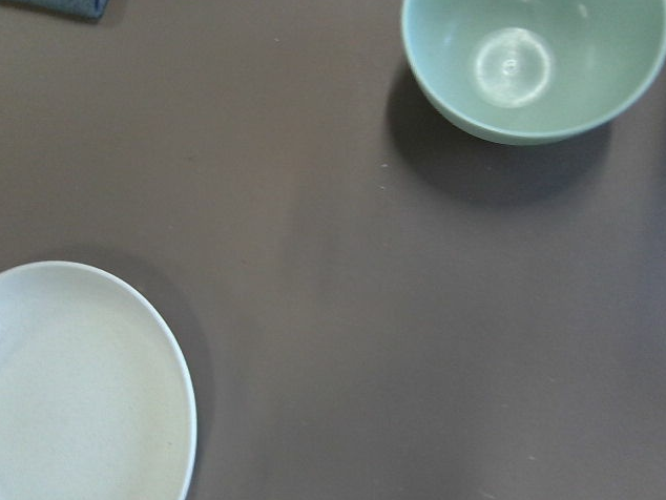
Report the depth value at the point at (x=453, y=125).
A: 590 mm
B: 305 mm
B
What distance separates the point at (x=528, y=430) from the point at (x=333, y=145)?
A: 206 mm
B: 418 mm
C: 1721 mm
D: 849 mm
A
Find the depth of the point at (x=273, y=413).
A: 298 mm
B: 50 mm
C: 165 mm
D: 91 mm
A
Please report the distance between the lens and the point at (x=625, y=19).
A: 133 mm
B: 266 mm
B
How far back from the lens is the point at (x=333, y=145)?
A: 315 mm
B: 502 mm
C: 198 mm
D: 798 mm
A
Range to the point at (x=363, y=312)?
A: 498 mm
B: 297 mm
B
